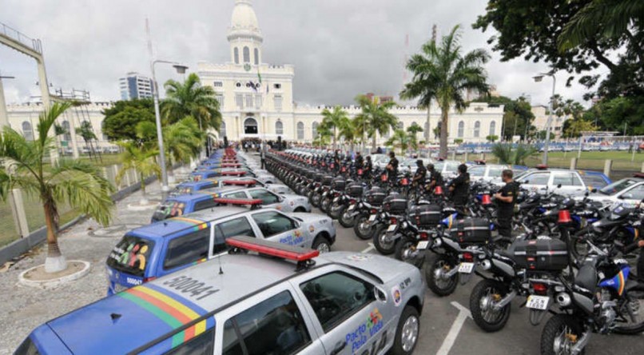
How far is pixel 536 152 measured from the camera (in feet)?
58.1

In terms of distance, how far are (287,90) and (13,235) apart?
72824 mm

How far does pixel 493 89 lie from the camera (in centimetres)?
1834

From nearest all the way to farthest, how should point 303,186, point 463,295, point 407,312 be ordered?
point 407,312 → point 463,295 → point 303,186

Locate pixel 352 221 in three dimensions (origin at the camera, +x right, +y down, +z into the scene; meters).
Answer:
(0.89, 1.25, 8.55)

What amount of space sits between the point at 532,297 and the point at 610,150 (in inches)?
2301

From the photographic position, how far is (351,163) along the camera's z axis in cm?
1597

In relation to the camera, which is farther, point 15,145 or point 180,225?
point 15,145

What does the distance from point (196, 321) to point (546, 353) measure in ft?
11.3

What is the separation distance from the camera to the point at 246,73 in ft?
238

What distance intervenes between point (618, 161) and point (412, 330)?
95.5ft

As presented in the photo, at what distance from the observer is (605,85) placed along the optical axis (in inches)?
618

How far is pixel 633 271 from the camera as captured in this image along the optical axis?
5.46 meters

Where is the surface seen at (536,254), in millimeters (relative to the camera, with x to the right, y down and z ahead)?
(2574, 925, 3564)

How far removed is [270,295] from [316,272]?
0.54 metres

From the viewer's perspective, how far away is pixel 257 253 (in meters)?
3.09

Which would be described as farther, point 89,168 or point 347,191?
point 347,191

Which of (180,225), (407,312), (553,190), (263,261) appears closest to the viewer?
(263,261)

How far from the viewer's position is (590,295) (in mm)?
3100

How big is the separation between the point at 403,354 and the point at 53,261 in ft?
21.5

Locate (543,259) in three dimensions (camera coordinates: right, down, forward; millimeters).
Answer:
(2636, 974, 3531)

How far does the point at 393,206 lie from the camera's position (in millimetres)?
6418

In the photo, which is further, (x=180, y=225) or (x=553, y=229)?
(x=553, y=229)
